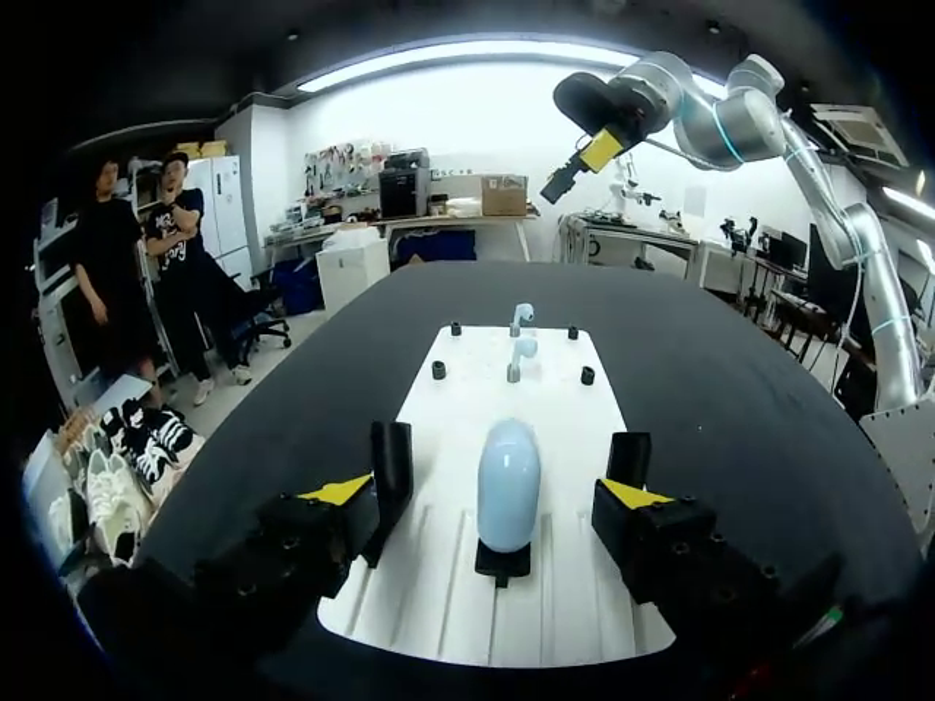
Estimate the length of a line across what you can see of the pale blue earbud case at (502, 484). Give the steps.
Actual size ≈ 2.1 cm
Edges: (478, 483), (538, 487)
Size in pixels = √((538 - 478)² + (487 - 483)²) = 60 px
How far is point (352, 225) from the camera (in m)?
2.154
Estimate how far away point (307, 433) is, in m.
0.204
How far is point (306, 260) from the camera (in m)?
2.598
